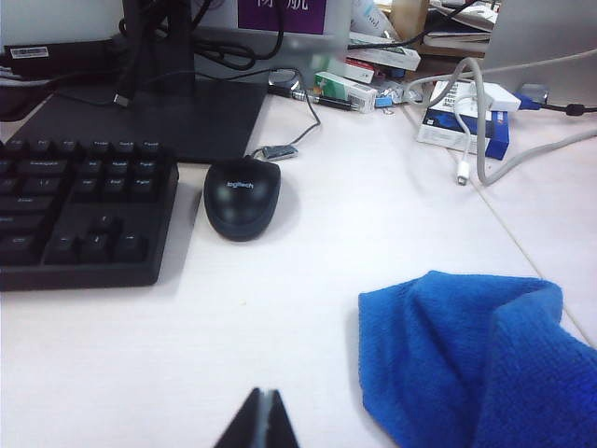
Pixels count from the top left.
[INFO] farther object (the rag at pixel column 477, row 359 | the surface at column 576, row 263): the surface at column 576, row 263
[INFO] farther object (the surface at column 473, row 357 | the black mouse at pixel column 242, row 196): the black mouse at pixel column 242, row 196
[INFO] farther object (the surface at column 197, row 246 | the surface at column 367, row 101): the surface at column 367, row 101
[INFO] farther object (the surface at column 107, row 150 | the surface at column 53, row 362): the surface at column 107, row 150
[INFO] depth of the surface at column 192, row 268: 0.30 meters
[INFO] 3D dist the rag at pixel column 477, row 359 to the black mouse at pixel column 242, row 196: 0.19 meters
